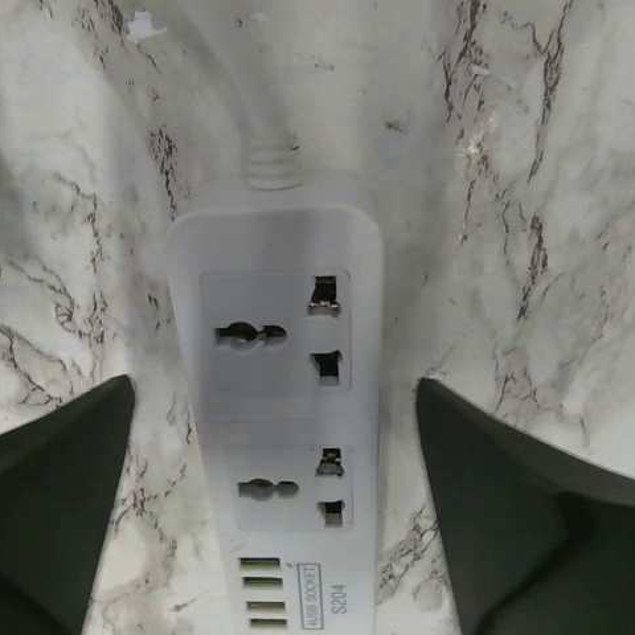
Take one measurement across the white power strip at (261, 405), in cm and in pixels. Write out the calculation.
Actual span: about 4.9 cm
Opposite edges: (191, 405), (377, 405)
Apparent span = 377 - 191 = 186 px
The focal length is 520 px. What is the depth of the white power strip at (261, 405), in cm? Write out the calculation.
Depth = focal length * actual span / apparent span = 520 * 4.9 / 186 = 13.7 cm
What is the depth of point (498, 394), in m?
0.164
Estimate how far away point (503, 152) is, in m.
0.130
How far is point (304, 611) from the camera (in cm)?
17.2
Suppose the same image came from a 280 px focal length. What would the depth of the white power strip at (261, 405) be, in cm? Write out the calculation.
Depth = focal length * actual span / apparent span = 280 * 4.9 / 186 = 7.4 cm
